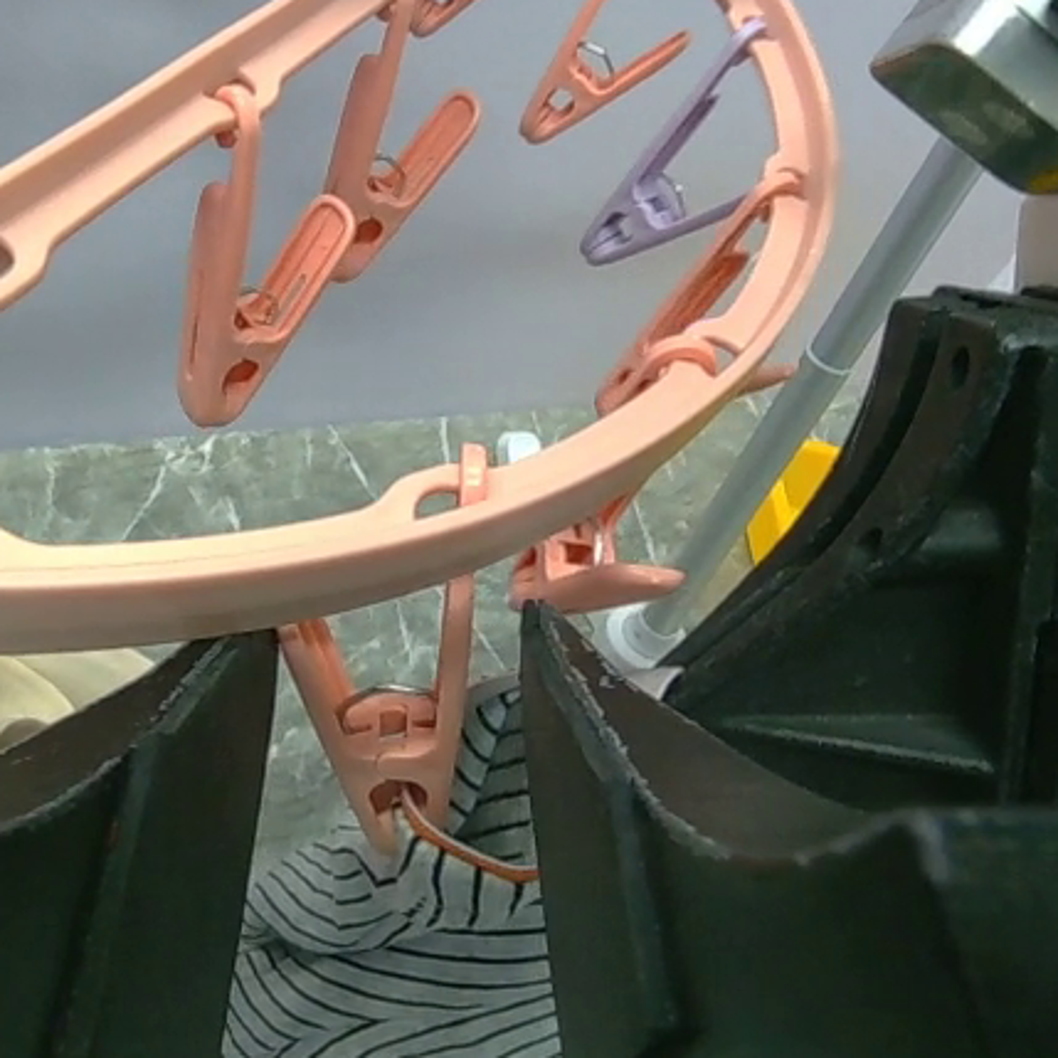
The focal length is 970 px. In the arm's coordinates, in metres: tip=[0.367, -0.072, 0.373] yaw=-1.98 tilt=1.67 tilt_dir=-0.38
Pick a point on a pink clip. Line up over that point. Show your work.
Pink clip: pixel (393, 741)
Going straight down, the gripper lands at: (397, 621)
Gap right in the image ≈ 0.006 m
Gap up in the image ≈ -0.005 m
Image right, in the arm's axes = (cos(yaw), sin(yaw)) = (cos(-1.98), sin(-1.98)) = (-0.398, -0.917)
Image up, in the arm's axes = (-sin(yaw), cos(yaw)) = (0.917, -0.398)
Move = gap right × image right + gap up × image up = 0.006 × (-0.398, -0.917) + (-0.005) × (0.917, -0.398) = (-0.007, -0.004) m
Goal = tip + move = (0.367, -0.072) + (-0.007, -0.004) = (0.360, -0.076) m
Distance to move = √((-0.007)² + (-0.004)²) = 0.008 m
Lined up before moving (within 0.02 m)? 0.008 < 0.02, so yes
